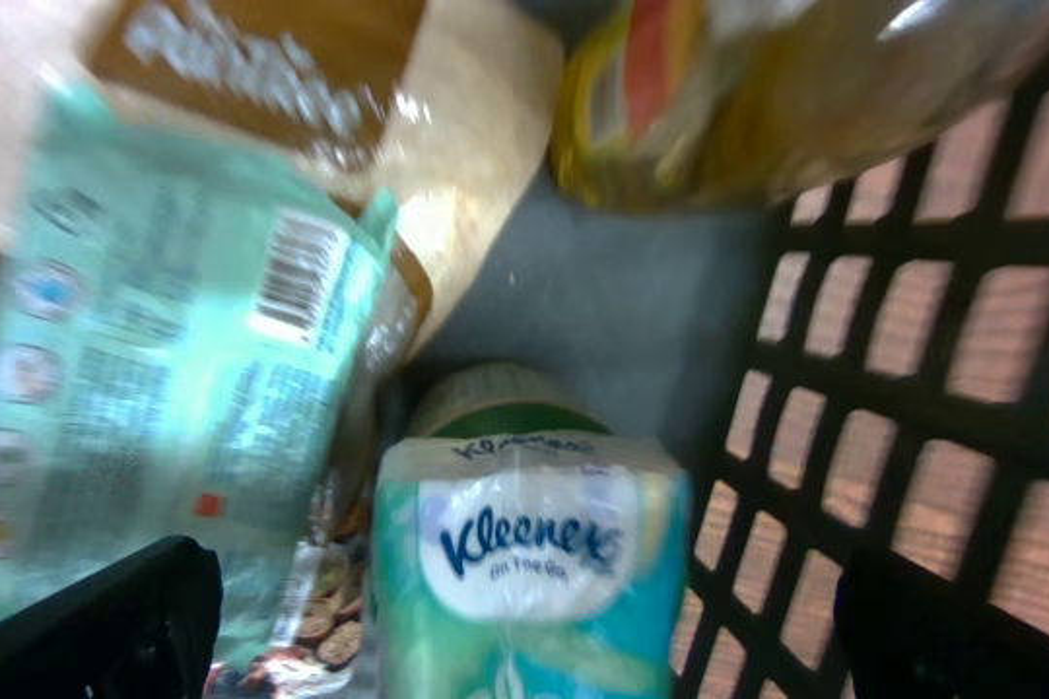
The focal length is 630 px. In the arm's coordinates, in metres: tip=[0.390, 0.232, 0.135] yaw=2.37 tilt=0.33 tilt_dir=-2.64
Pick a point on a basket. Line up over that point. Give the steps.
Basket: pixel (976, 426)
Spot straight below the gripper: (506, 564)
Gap right in the picture ≈ 0.091 m
Gap up in the picture ≈ 0.016 m
Picture right, in the arm's axes = (cos(yaw), sin(yaw)) = (cos(2.37), sin(2.37)) = (-0.717, 0.697)
Picture up, in the arm's axes = (-sin(yaw), cos(yaw)) = (-0.697, -0.717)
Move = gap right × picture right + gap up × picture up = 0.091 × (-0.717, 0.697) + 0.016 × (-0.697, -0.717) = (-0.076, 0.052) m
Target = tip + move = (0.390, 0.232) + (-0.076, 0.052) = (0.314, 0.284) m
Length of the move = √((-0.076)² + 0.052²) = 0.092 m
Lined up to begin with (within 0.02 m)? 0.092 ≥ 0.02, so no
